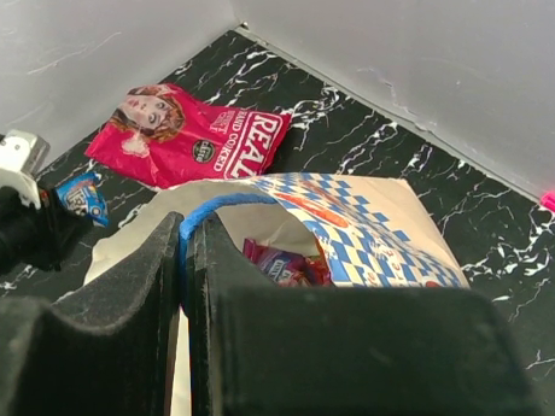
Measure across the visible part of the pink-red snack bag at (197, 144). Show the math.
True size: about 22.4 cm
Opposite edges: (109, 121), (269, 163)
Size in the image = sqrt((269 - 109)^2 + (163 - 121)^2) = 165 px
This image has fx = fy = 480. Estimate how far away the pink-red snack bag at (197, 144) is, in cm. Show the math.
Distance from the camera = focal length * true size / size in the image = 480 * 22.4 / 165 = 65.2 cm
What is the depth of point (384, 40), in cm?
61.5
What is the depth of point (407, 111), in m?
0.656
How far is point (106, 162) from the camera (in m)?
0.626
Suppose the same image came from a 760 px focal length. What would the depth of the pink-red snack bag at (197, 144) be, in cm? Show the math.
Distance from the camera = focal length * true size / size in the image = 760 * 22.4 / 165 = 103.2 cm
